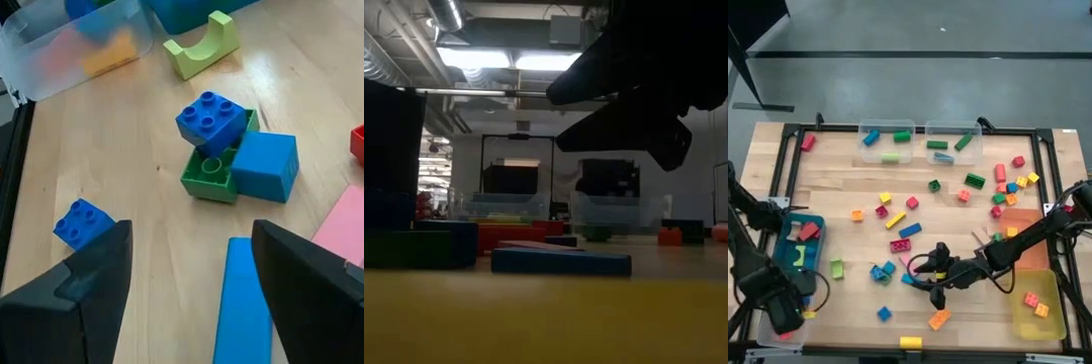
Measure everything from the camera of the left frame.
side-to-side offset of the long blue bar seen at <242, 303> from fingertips About 28 millimetres to the right.
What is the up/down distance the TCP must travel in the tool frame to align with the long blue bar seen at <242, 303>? Shift 56 millimetres down to line up.
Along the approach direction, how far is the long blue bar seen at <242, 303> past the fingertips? Around 33 millimetres to go.
